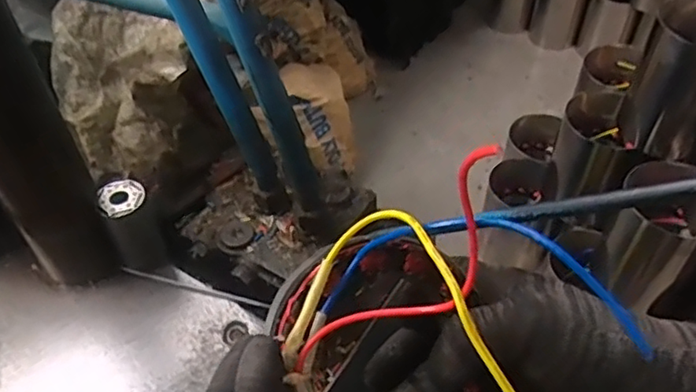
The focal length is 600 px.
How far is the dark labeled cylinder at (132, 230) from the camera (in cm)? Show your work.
Opposite edges: (113, 180), (154, 270)
Real size ≈ 8.0 cm
Apparent size = sqrt((154 - 113)^2 + (270 - 180)^2) = 99 px
Depth = focal length * real size / apparent size = 600 * 8.0 / 99 = 48.5 cm
